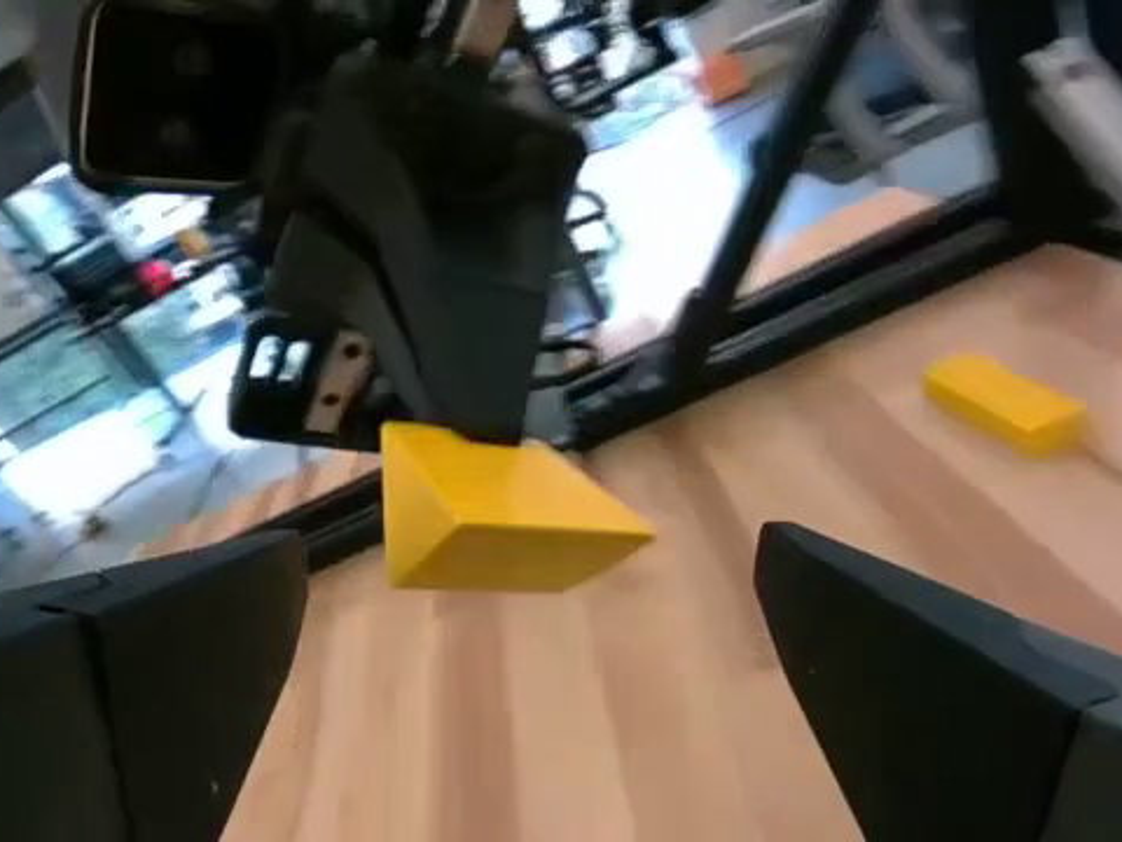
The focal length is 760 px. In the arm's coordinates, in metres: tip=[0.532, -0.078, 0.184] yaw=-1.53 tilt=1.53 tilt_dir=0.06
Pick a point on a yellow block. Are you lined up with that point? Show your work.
Yellow block: pixel (499, 515)
Going straight down, the gripper lands at: (528, 560)
Gap right in the image ≈ 0.000 m
Gap up in the image ≈ -0.003 m
Image right, in the arm's axes = (cos(yaw), sin(yaw)) = (cos(-1.53), sin(-1.53)) = (0.041, -0.999)
Image up, in the arm's axes = (-sin(yaw), cos(yaw)) = (0.999, 0.041)
Move = gap right * image right + gap up * image up = 0.000 * (0.041, -0.999) + (-0.003) * (0.999, 0.041) = (-0.003, 0.000) m
New position = tip + move = (0.532, -0.078) + (-0.003, 0.000) = (0.529, -0.078) m
Distance to move = sqrt((-0.003)^2 + 0.000^2) = 0.003 m
Lined up (within 0.02 m)? 0.003 < 0.02, so yes
